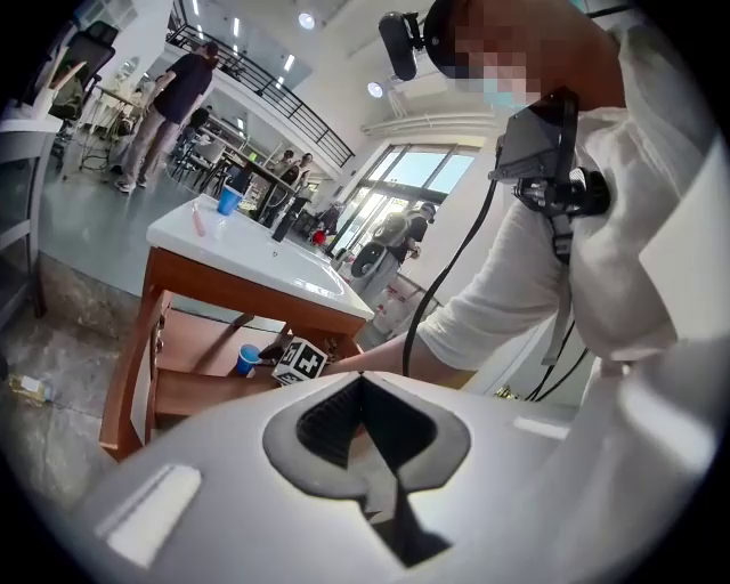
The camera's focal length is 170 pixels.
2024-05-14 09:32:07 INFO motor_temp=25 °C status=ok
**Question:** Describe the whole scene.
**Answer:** A person in a white top reaches toward an open wooden drawer or shelf below a white sink-like top in a bright, high-ceilinged indoor space. Other people stand or walk in the background, near desks, chairs and large windows. A grey surface with a dark cutout fills the foreground.

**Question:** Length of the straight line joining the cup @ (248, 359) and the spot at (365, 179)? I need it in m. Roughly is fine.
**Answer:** 5.9 metres

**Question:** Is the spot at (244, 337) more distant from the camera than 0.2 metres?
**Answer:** yes

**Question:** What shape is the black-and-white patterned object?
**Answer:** It is shaped like a cube.

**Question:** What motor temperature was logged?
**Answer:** 25 °C

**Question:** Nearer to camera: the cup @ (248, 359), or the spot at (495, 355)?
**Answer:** the cup @ (248, 359)

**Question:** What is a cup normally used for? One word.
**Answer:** Drinking

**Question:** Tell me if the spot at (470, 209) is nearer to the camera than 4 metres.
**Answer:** yes

